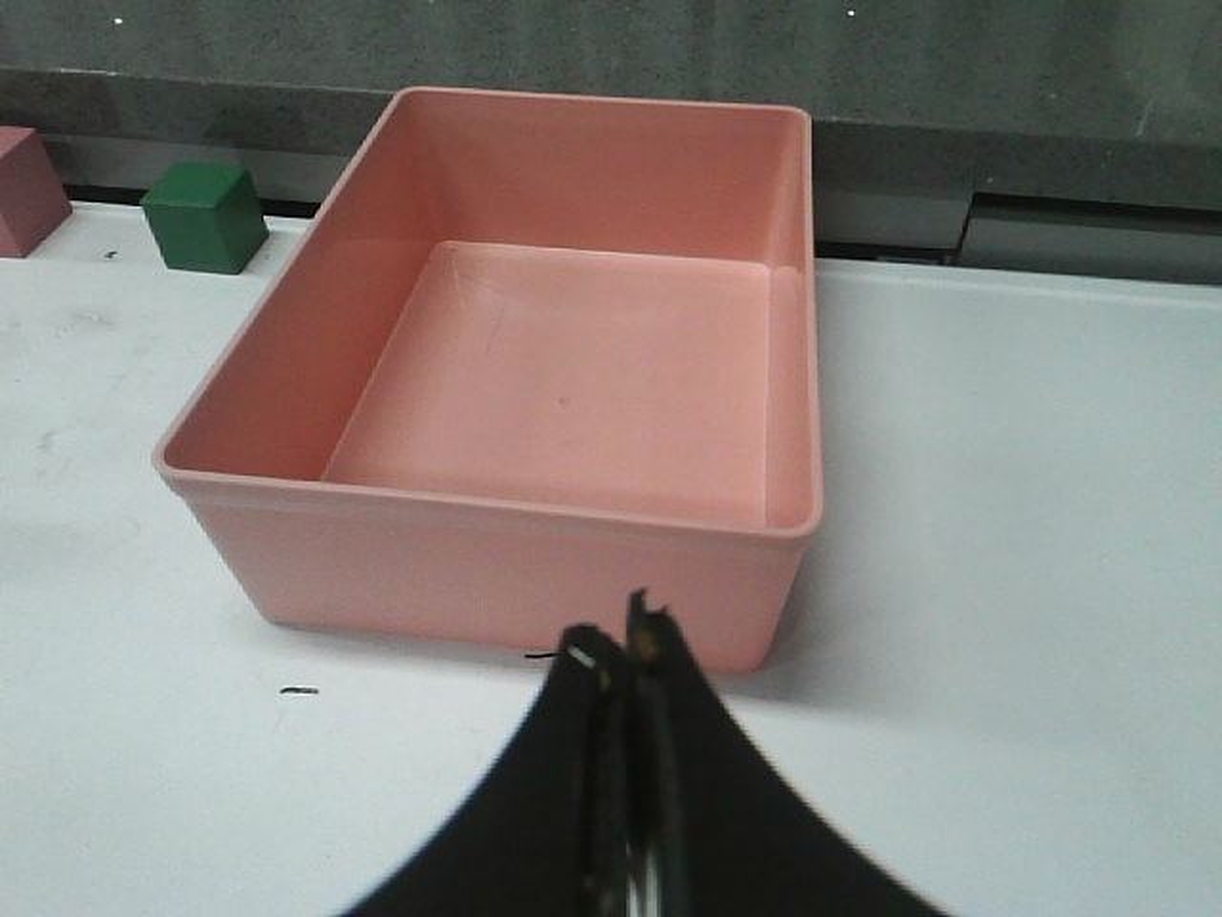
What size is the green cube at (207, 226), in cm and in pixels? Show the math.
Physical size: about 7.0 cm
Edges: (186, 163), (222, 271)
Apparent size = sqrt((222 - 186)^2 + (271 - 163)^2) = 114 px
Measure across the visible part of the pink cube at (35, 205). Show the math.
Physical size: about 7.4 cm
Edges: (35, 130), (35, 247)
Apparent size = 247 - 130 = 117 px
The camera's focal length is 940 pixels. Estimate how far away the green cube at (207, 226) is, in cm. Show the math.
Distance from the camera = focal length * physical size / apparent size = 940 * 7.0 / 114 = 57.7 cm
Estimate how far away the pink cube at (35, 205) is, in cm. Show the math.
Distance from the camera = focal length * physical size / apparent size = 940 * 7.4 / 117 = 59.5 cm
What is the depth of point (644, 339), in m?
0.54
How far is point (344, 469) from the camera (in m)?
0.47
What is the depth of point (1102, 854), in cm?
33.7
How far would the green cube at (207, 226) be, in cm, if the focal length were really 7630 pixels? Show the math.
Distance from the camera = focal length * physical size / apparent size = 7630 * 7.0 / 114 = 468.5 cm
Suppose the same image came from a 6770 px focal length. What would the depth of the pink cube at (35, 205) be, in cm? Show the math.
Distance from the camera = focal length * physical size / apparent size = 6770 * 7.4 / 117 = 428.2 cm
